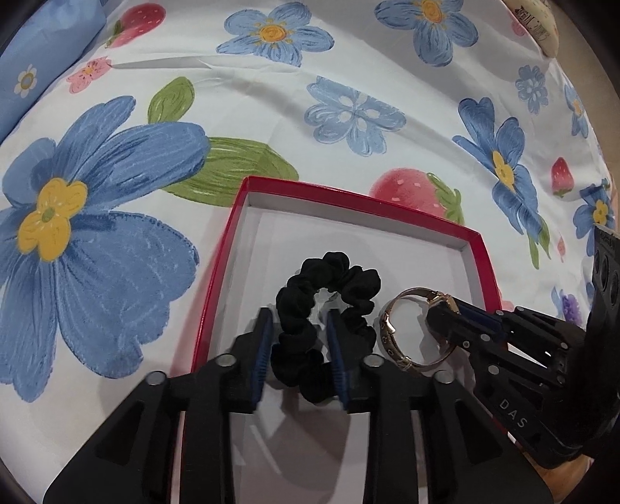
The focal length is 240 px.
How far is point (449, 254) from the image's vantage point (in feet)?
0.61

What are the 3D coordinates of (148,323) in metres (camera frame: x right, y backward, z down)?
(-0.081, -0.107, 0.037)

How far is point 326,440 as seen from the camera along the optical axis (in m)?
0.10

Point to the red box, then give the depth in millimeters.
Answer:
(350, 199), 162 millimeters

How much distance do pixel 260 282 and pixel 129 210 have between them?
0.330 feet

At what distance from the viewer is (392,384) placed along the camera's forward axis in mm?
64

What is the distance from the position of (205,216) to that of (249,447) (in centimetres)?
13.9

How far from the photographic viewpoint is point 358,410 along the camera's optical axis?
65mm

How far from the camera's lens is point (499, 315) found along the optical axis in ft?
0.40

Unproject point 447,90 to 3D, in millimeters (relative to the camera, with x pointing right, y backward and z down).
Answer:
(226, -244, -249)

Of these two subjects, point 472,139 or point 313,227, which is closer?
point 313,227

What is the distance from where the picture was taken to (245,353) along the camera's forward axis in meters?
0.08

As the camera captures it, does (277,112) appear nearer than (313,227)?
No

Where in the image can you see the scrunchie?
(329, 306)

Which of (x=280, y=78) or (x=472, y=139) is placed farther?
(x=472, y=139)

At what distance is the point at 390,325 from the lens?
0.14m

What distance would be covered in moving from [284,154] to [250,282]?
0.12 meters

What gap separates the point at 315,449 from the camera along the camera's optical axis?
0.10 m

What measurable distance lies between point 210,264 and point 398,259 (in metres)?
0.13
